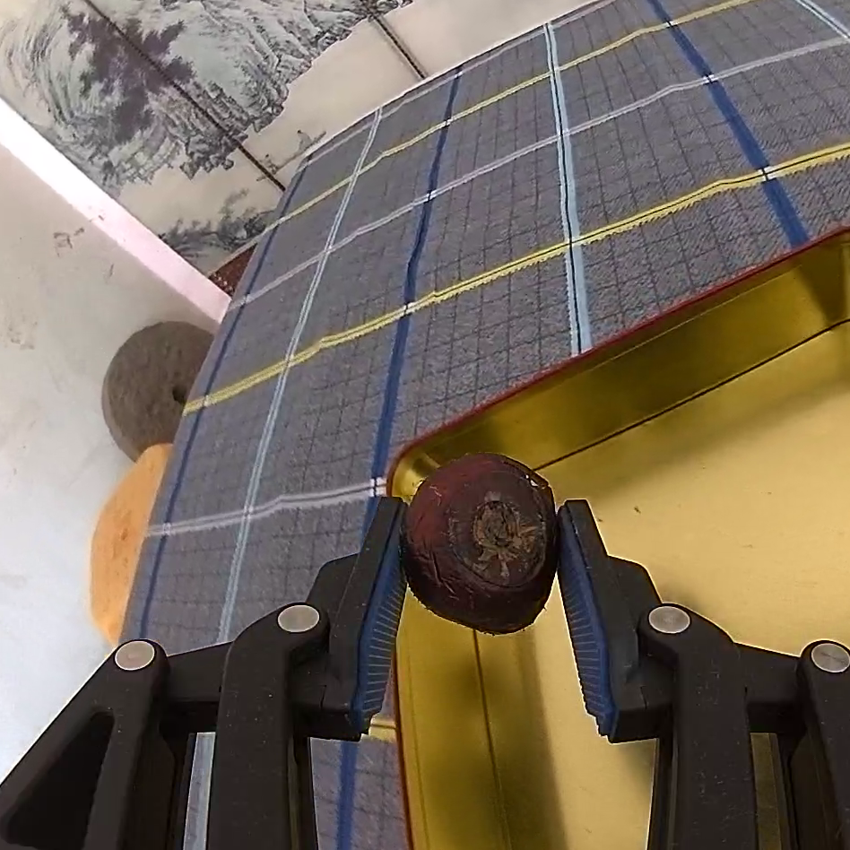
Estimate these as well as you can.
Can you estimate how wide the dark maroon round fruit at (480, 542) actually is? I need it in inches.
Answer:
1.2 in
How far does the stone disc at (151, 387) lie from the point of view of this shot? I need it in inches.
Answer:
54.2 in
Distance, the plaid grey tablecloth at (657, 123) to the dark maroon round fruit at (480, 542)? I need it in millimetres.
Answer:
278 mm
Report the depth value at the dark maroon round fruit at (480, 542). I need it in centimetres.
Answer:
9.9 cm
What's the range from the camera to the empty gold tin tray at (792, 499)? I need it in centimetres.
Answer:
15.0 cm
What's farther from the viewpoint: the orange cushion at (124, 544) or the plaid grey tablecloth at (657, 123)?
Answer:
the orange cushion
